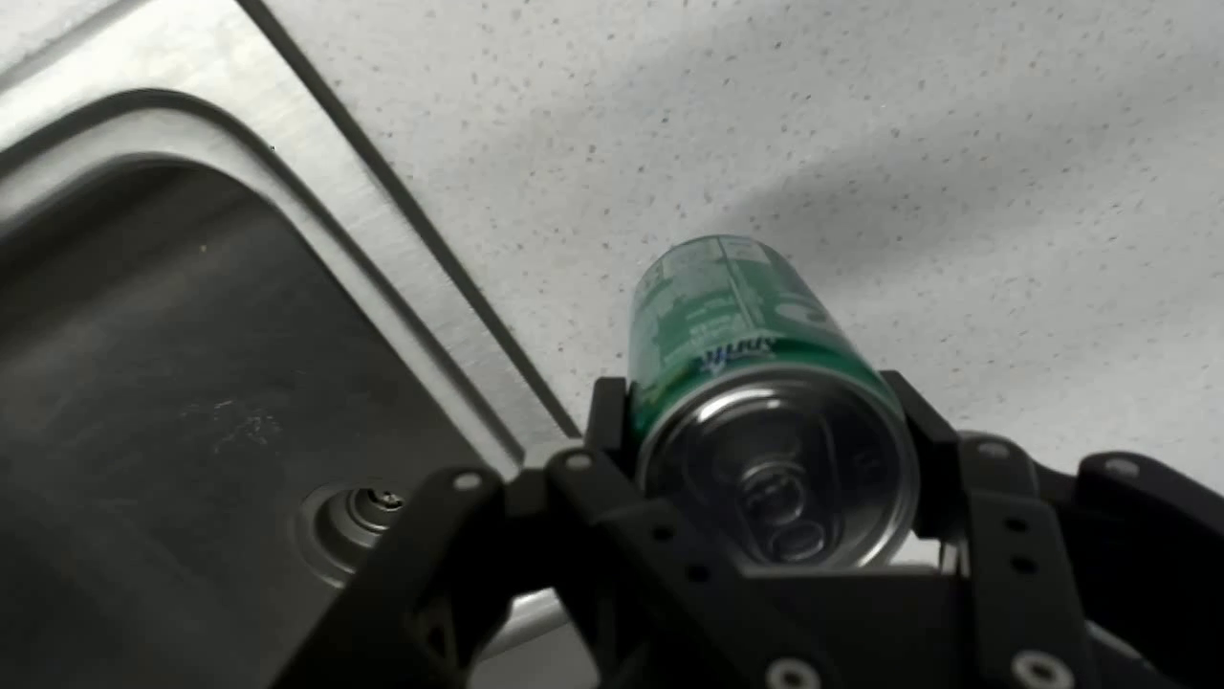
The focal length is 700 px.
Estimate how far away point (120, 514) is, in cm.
50.1
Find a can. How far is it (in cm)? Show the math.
Pixel: (767, 417)
Endpoints: (629, 403), (896, 399)
Apparent size = sqrt((896 - 629)**2 + (403 - 399)**2) = 267 px
Physical size ~ 5.3 cm
Distance = focal length * physical size / apparent size = 700 * 5.3 / 267 = 13.9 cm
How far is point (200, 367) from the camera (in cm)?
45.3
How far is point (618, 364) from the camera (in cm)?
32.7
